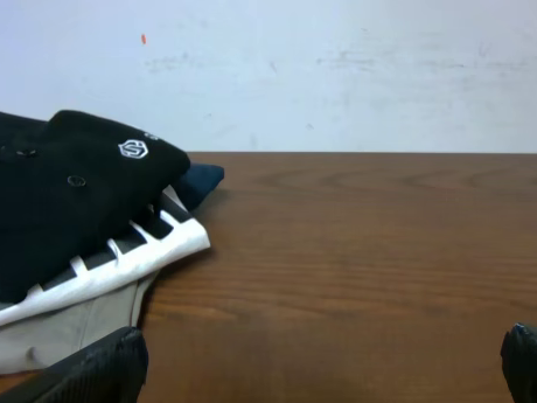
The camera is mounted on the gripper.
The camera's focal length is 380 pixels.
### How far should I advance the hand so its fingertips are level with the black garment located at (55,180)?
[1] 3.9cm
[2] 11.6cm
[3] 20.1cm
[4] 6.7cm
[3]

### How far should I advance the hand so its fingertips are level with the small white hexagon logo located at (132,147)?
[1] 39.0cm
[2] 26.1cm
[2]

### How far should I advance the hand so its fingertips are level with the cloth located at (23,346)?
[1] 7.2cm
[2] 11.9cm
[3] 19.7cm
[2]

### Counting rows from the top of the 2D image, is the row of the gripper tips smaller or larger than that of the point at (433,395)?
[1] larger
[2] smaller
[2]

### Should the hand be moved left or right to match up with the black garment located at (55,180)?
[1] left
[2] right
[1]

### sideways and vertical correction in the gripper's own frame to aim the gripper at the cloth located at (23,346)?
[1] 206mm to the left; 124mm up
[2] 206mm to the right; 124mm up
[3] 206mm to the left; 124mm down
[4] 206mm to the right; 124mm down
[3]

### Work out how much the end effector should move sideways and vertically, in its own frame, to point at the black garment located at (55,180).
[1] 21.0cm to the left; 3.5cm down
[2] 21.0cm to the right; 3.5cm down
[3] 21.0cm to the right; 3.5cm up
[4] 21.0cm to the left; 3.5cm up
[1]

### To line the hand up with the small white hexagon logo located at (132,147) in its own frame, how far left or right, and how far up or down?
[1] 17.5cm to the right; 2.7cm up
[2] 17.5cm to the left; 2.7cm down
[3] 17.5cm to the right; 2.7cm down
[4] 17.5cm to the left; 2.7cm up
[2]

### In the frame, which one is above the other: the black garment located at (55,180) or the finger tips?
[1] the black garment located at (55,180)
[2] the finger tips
[1]

